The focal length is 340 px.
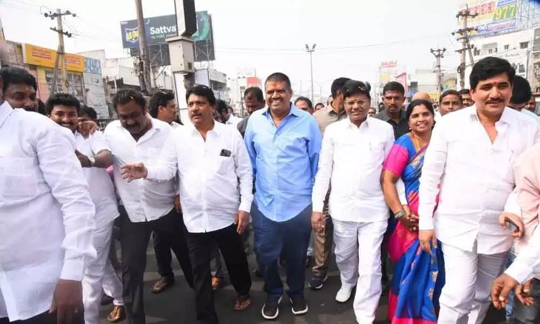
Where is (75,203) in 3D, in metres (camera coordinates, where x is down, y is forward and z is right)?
(0.18, 1.48, -0.85)

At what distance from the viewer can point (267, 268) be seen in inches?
111

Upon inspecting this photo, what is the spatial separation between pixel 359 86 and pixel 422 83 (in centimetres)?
6154

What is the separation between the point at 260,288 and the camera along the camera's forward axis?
3.35 m

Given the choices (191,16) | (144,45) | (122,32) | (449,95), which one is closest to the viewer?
(449,95)

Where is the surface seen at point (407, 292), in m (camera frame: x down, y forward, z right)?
(0.95, 2.44, 0.99)

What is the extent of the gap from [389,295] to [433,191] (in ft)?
4.17

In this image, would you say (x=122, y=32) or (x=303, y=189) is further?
(x=122, y=32)

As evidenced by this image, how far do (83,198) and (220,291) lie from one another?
2184mm

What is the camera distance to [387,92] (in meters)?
3.59

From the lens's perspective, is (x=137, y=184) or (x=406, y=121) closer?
(x=137, y=184)

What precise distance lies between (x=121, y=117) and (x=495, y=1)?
4803 cm

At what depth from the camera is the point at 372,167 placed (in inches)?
103

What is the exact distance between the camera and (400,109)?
3.66 metres

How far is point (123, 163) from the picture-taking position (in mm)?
2607

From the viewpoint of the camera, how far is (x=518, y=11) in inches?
1426

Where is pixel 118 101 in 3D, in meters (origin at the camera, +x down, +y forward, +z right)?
(-0.45, 2.50, -1.12)

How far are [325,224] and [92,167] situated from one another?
83.9 inches

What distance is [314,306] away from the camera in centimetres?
297

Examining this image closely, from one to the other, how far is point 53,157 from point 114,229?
5.34ft

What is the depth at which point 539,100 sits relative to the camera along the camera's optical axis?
920 centimetres

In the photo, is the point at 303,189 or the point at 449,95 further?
the point at 449,95

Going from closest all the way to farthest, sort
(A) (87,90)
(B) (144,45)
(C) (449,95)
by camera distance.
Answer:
(C) (449,95) → (B) (144,45) → (A) (87,90)
